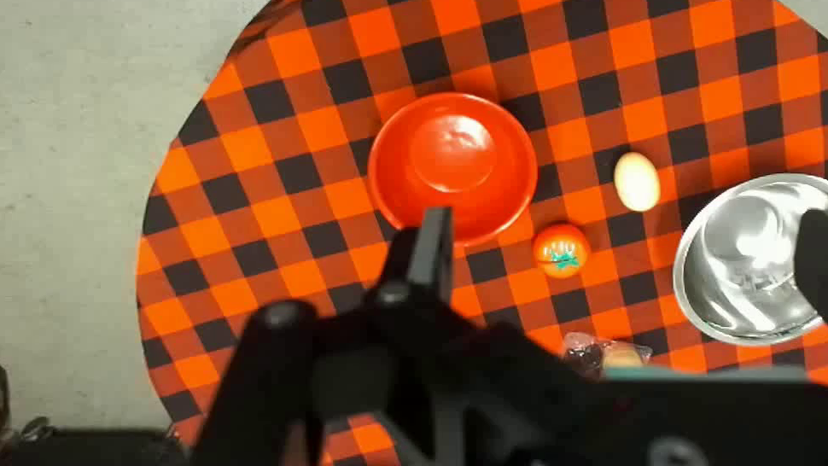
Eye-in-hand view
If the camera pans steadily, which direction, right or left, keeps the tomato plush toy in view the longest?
right

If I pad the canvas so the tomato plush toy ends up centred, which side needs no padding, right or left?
left

